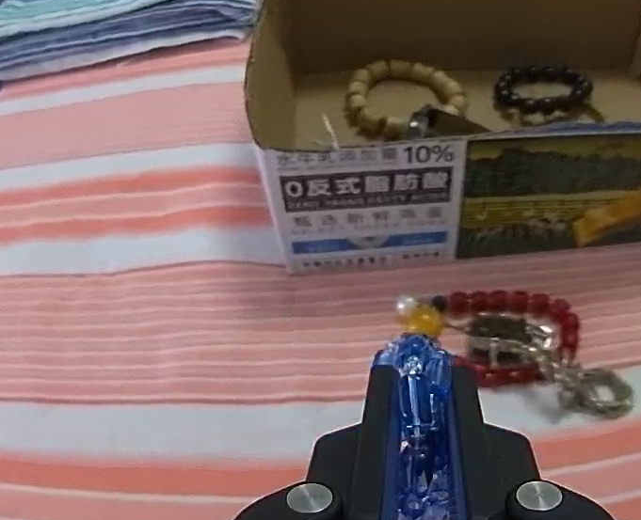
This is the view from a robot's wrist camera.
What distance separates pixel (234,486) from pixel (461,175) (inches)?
About 6.5 inches apart.
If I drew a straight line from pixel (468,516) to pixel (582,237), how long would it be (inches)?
Estimated: 9.5 inches.
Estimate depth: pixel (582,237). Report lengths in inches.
Estimated at 11.1 inches.
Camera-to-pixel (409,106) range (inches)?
The camera is 15.1 inches from pixel (409,106).
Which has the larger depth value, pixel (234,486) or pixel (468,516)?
Pixel (234,486), it's more distant.
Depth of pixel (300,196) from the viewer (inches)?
Estimated at 10.3 inches.
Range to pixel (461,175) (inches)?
About 9.8 inches from the camera.
